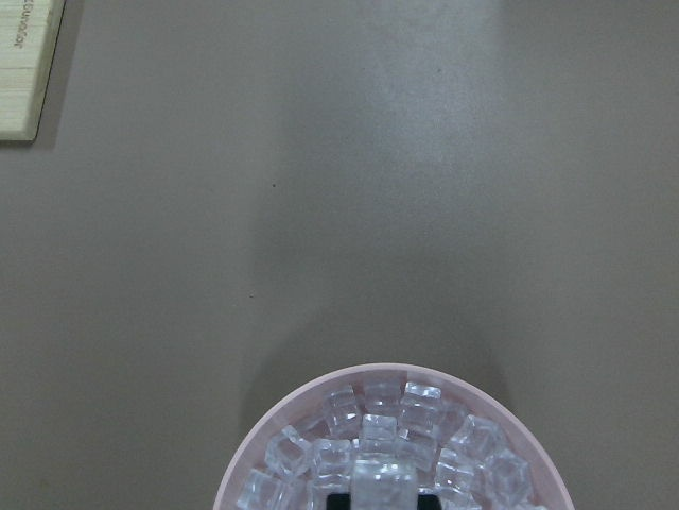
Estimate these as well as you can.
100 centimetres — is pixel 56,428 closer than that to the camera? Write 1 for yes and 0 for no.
1
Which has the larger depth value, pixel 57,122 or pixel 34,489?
Pixel 57,122
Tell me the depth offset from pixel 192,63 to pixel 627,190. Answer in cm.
About -6.5 centimetres
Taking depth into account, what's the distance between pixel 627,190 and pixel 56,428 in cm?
About 49.2 centimetres
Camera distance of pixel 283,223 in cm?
About 41.0 centimetres
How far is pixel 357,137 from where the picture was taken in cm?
About 42.0 centimetres
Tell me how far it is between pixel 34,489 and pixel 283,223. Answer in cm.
About 28.6 centimetres
